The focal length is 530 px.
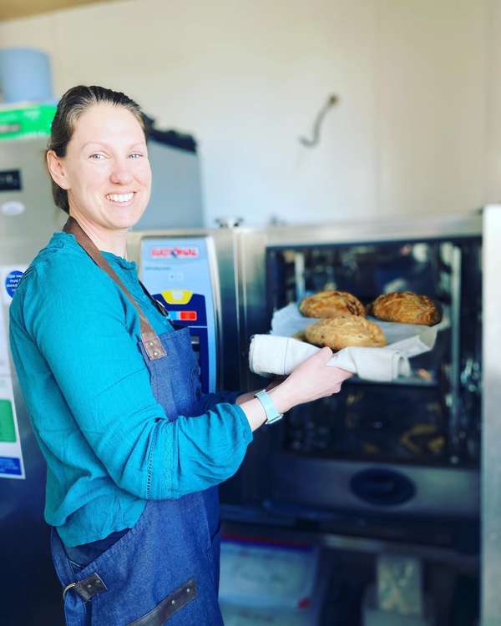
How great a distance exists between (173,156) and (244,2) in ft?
2.72

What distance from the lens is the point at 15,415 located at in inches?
45.6

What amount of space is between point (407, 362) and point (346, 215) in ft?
4.55

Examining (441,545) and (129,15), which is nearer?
(441,545)

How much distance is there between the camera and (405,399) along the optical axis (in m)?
1.83

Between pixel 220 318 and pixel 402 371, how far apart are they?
1.31 feet

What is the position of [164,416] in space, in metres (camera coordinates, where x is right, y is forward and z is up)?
(-0.13, 0.78, -0.15)

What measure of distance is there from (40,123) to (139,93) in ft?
3.74

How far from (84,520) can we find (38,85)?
5.99ft

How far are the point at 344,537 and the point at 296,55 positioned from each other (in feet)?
5.90

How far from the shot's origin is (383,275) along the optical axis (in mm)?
1950

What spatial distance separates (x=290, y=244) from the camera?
120 cm

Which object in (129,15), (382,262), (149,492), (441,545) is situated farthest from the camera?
(129,15)

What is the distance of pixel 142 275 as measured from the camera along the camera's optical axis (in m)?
1.15

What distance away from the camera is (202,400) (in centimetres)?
101

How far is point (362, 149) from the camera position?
2139 mm

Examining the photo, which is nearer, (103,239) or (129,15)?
(103,239)

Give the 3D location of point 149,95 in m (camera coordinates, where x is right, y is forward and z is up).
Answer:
(-0.45, 2.36, 0.96)

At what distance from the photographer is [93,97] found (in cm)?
78

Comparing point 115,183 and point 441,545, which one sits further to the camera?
point 441,545

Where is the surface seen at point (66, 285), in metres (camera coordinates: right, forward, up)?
(-0.26, 0.75, 0.04)

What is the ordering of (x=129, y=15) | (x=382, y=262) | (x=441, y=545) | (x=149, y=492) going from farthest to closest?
1. (x=129, y=15)
2. (x=382, y=262)
3. (x=441, y=545)
4. (x=149, y=492)

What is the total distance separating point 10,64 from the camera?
2.01 meters
